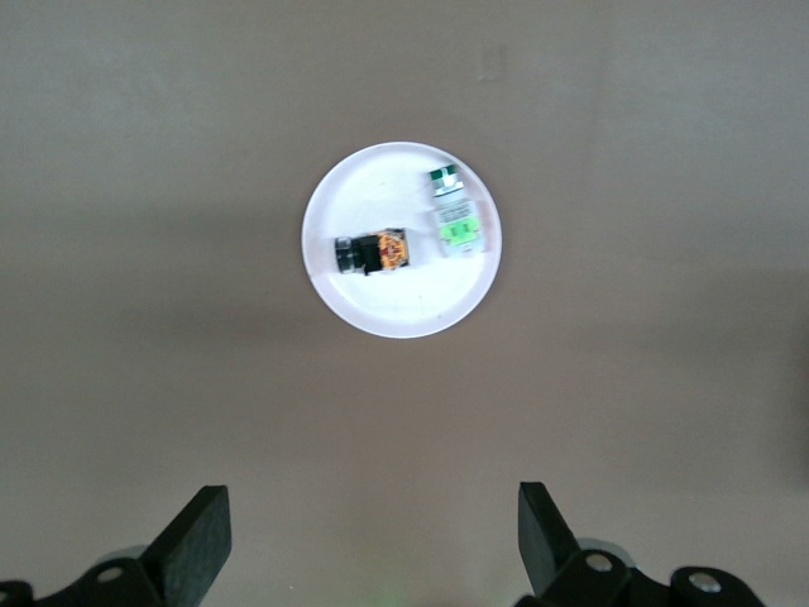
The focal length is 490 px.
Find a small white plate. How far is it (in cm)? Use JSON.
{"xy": [391, 304], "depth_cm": 49.1}
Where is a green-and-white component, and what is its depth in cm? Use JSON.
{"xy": [456, 218], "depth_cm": 43.6}
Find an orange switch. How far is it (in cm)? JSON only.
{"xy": [376, 253], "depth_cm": 44.8}
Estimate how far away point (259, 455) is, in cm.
55.3
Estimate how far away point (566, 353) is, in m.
0.50
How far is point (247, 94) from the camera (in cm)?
43.6
